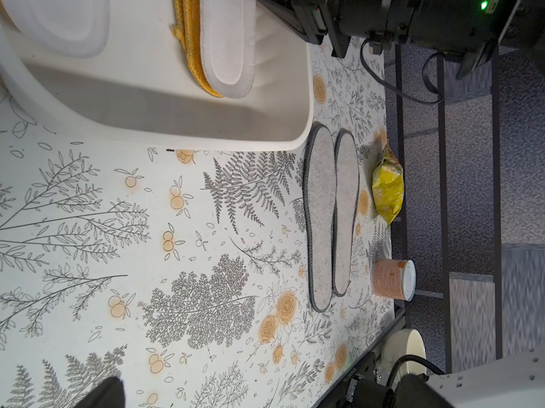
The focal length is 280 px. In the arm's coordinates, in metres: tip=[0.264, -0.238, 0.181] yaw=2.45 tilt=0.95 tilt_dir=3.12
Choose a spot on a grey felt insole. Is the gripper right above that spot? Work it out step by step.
Grey felt insole: pixel (343, 149)
Where the gripper would land: (92, 314)
Offset right in the image ≈ 0.365 m
Offset up in the image ≈ 0.197 m
Image right, in the arm's axes = (cos(yaw), sin(yaw)) = (cos(2.45), sin(2.45)) = (-0.770, 0.638)
Image up, in the arm's axes = (-sin(yaw), cos(yaw)) = (-0.638, -0.770)
Move = offset right · image right + offset up · image up = 0.365 · (-0.770, 0.638) + 0.197 · (-0.638, -0.770) = (-0.407, 0.081) m
New position = tip + move = (0.264, -0.238) + (-0.407, 0.081) = (-0.143, -0.157) m
Length of the move = √((-0.407)² + 0.081²) = 0.415 m
Lined up (within 0.02 m)? 0.415 ≥ 0.02, so no
